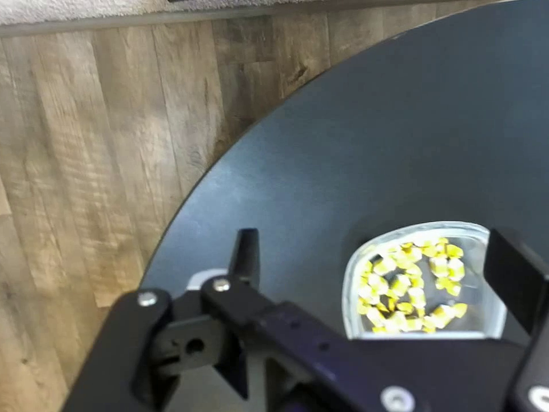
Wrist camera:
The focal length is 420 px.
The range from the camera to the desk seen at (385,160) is 43.8 cm.
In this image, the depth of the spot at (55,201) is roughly 124.3 cm.
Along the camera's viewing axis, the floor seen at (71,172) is 122.0 cm out.
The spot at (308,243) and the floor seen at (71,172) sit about 98.2 cm from each other.
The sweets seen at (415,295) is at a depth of 48.5 cm.
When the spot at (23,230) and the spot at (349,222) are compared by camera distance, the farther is the spot at (23,230).
